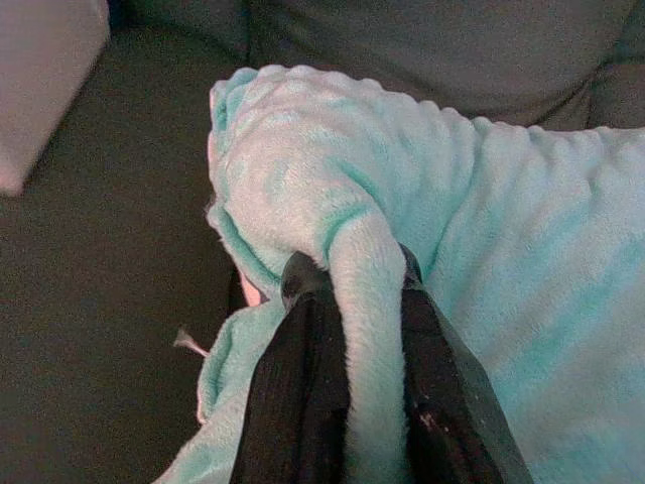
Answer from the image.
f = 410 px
Between the spot at pixel (90, 359) and the spot at pixel (345, 172), the greater distance from the camera belongs to the spot at pixel (90, 359).
Seen from the camera, the spot at pixel (227, 193) lies at a depth of 0.130 metres.
The distance between the lens and the spot at pixel (104, 409) is 0.211 metres.
